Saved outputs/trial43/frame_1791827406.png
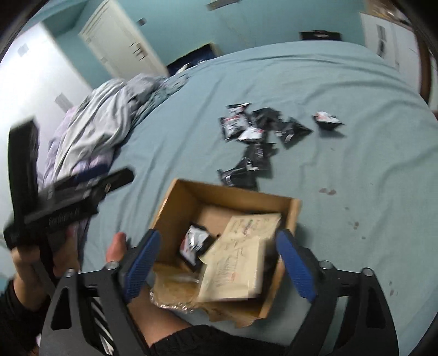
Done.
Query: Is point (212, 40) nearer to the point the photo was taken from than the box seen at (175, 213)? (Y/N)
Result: N.
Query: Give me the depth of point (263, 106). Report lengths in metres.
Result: 0.373
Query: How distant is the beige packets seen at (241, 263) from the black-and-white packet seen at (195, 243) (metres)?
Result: 0.103
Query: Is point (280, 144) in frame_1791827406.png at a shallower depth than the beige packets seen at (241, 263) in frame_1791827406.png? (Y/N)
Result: N.
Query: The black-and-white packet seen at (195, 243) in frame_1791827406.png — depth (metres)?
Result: 0.239
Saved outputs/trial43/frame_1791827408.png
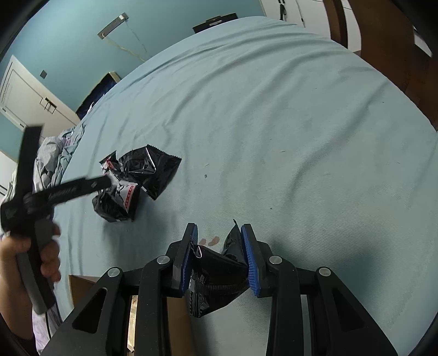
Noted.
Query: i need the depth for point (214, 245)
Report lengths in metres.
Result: 0.187
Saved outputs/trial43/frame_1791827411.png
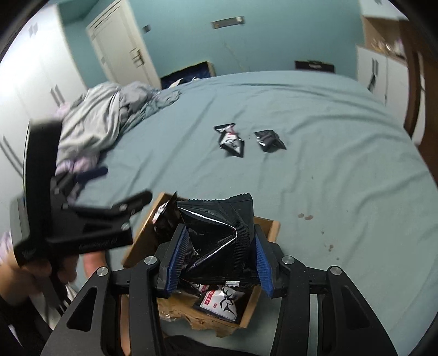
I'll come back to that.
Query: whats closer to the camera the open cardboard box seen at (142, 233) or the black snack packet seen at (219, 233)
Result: black snack packet
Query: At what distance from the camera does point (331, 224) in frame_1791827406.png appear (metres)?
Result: 0.195
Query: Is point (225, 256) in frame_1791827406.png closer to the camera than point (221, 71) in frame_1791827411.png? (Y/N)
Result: Y.
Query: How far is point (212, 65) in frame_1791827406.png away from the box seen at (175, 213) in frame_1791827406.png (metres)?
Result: 0.840
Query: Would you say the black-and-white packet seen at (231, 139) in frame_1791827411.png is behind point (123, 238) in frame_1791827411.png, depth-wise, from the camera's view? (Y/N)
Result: Y.
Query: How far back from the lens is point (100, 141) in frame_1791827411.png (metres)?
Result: 0.539
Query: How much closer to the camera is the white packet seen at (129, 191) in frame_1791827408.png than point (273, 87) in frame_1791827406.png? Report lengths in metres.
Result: 0.175
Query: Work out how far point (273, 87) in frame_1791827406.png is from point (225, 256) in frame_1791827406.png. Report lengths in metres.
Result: 0.456
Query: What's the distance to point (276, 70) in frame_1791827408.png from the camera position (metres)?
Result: 0.255
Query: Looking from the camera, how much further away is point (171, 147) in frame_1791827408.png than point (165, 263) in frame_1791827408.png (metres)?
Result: 0.195
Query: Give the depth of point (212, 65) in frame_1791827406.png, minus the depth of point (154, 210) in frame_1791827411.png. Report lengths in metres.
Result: 0.501
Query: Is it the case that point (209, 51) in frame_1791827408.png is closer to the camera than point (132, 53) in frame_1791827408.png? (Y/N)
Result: Y.
